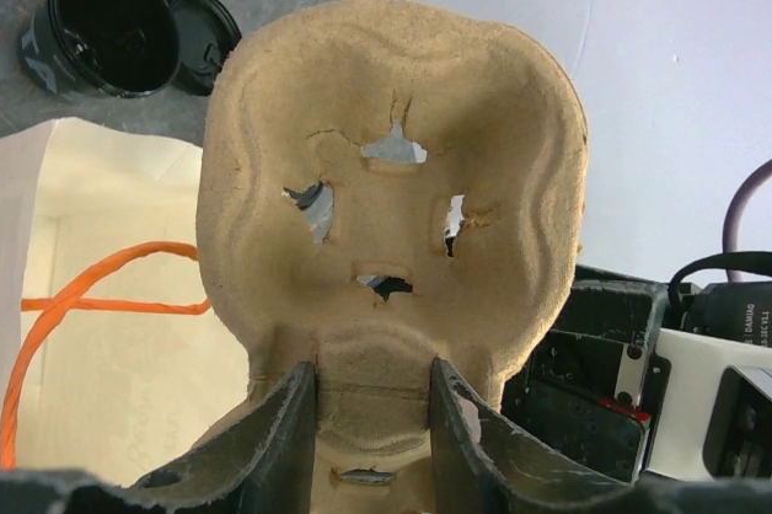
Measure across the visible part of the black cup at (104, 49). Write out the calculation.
Real size ≈ 10.8 cm
Edges: (21, 49), (178, 49)
Size in pixels = 178 - 21 = 157 px
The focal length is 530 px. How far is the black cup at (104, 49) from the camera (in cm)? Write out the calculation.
Depth = focal length · real size / size in pixels = 530 · 10.8 / 157 = 36.5 cm
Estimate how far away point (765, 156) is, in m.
0.640
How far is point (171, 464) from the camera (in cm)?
7.3
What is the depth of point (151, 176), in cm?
22.2
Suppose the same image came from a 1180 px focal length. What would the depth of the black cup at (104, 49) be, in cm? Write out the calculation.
Depth = focal length · real size / size in pixels = 1180 · 10.8 / 157 = 81.2 cm
